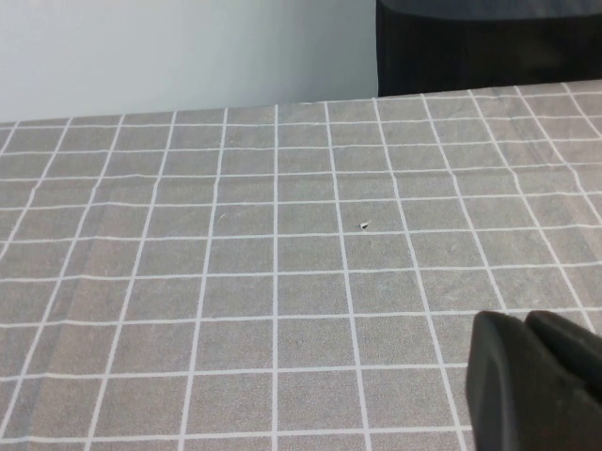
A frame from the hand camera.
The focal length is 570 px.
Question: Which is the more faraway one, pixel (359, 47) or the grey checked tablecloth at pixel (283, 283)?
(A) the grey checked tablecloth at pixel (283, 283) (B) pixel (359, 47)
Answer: (B) pixel (359, 47)

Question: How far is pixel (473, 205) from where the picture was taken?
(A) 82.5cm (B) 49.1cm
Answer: (B) 49.1cm

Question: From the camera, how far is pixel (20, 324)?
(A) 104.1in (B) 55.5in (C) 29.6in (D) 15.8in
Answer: (D) 15.8in

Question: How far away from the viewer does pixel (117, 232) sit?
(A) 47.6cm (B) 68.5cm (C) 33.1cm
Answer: (A) 47.6cm

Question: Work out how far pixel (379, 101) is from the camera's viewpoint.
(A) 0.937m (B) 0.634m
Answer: (B) 0.634m

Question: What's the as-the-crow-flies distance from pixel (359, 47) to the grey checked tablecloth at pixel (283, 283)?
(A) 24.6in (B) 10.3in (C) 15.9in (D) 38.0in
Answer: (C) 15.9in

